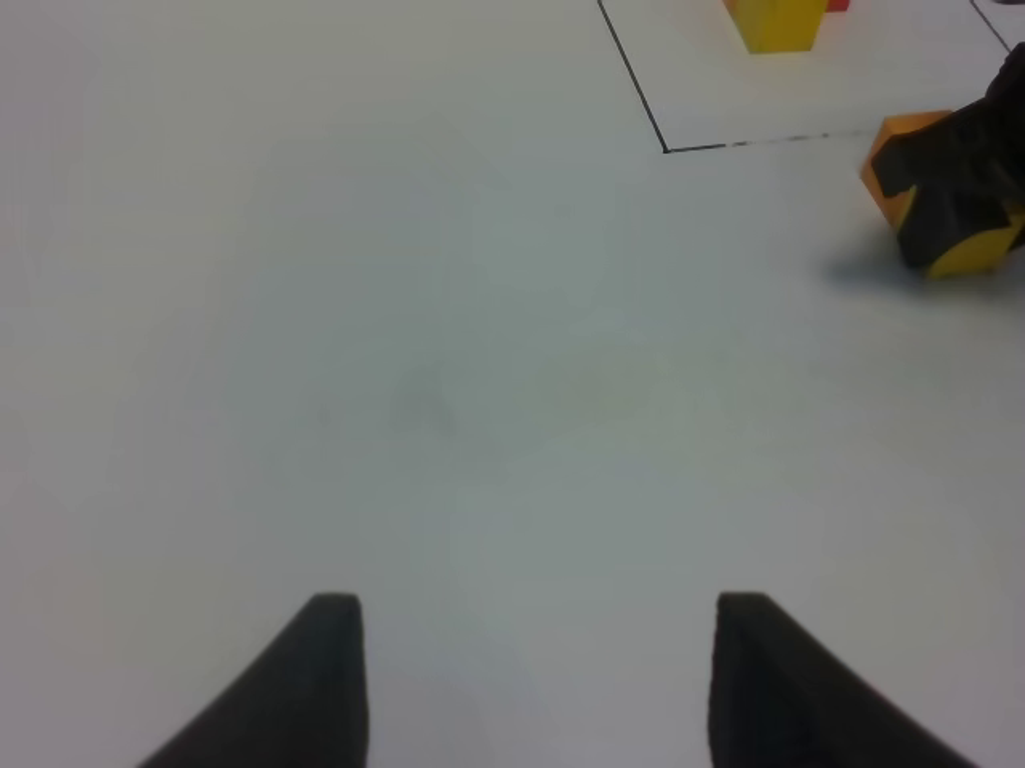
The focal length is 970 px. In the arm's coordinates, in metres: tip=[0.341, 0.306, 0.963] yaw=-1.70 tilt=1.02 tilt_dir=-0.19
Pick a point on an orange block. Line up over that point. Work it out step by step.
Orange block: pixel (883, 172)
Going straight down, the gripper lands: below the picture
Gap right in the picture ≈ 0.190 m
Gap up in the picture ≈ 0.304 m
Picture right, in the arm's axes = (cos(yaw), sin(yaw)) = (cos(-1.70), sin(-1.70)) = (-0.129, -0.992)
Picture up, in the arm's axes = (-sin(yaw), cos(yaw)) = (0.992, -0.129)
Move = gap right × picture right + gap up × picture up = 0.190 × (-0.129, -0.992) + 0.304 × (0.992, -0.129) = (0.277, -0.228) m
Goal = tip + move = (0.341, 0.306) + (0.277, -0.228) = (0.618, 0.078) m
Distance to move = √(0.277² + (-0.228)²) = 0.359 m
Lined up already (within 0.02 m)? 0.359 ≥ 0.02, so no
